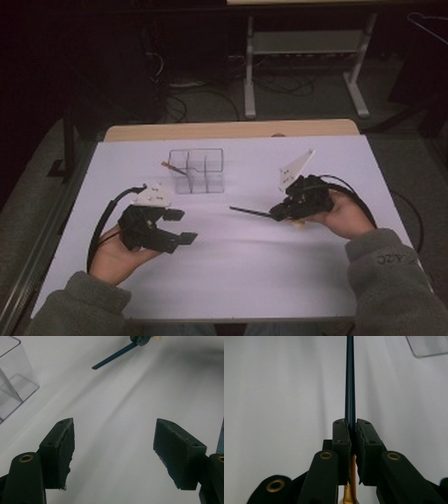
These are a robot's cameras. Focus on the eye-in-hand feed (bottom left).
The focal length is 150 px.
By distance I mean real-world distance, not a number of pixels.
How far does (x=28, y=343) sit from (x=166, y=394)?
0.987ft

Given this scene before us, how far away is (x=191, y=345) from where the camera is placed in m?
0.364

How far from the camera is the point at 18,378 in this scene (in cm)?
20.8

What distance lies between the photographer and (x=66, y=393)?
0.259 meters

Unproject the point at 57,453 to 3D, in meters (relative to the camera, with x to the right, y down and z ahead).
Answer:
(-0.025, 0.015, 0.068)

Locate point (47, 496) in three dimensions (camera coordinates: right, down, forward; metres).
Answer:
(-0.080, 0.095, 0.184)

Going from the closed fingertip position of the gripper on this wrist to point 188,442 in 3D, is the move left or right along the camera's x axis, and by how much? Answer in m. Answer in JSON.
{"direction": "right", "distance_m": 0.033}

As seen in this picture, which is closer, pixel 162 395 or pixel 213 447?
pixel 213 447

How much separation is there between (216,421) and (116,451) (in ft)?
0.603

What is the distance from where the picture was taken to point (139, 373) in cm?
30.3

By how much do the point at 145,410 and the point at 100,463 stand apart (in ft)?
0.385

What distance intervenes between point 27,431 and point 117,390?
0.537 ft

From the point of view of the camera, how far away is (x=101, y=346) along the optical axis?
0.330 meters

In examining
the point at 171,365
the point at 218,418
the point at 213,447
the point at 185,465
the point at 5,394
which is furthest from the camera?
the point at 171,365

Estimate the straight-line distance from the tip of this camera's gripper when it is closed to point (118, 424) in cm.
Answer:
13.0

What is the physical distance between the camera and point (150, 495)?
20.2cm

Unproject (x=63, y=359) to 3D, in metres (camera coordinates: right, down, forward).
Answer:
(-0.098, -0.121, 0.298)

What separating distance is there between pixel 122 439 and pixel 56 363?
19.8 cm

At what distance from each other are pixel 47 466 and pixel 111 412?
0.190 metres

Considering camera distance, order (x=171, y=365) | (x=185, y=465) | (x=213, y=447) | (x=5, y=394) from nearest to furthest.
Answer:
(x=185, y=465) < (x=5, y=394) < (x=213, y=447) < (x=171, y=365)

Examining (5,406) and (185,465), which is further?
(5,406)

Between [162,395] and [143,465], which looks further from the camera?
[162,395]

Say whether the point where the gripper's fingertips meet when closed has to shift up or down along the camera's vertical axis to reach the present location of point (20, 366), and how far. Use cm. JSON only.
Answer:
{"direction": "up", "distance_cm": 8.1}

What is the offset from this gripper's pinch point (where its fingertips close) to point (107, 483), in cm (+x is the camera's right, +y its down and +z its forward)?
(-0.8, 7.6, 8.7)

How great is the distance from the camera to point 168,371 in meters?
0.316

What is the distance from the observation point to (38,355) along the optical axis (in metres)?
0.295

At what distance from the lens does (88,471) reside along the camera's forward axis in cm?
20.5
